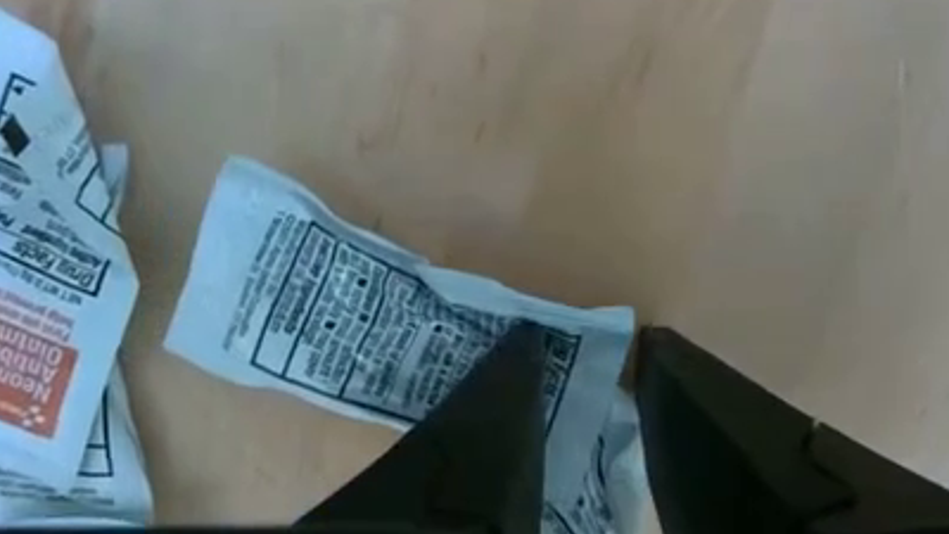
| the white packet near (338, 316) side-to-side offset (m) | left: 0.037 |
